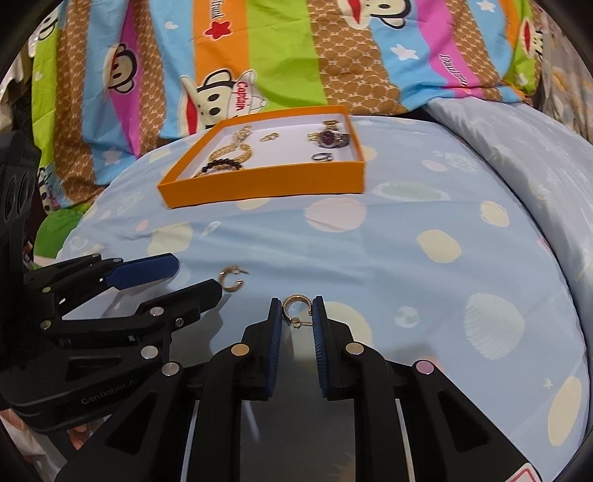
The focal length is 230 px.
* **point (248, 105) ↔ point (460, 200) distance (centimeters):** 43.9
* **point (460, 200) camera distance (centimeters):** 17.3
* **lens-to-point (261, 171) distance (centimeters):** 18.5
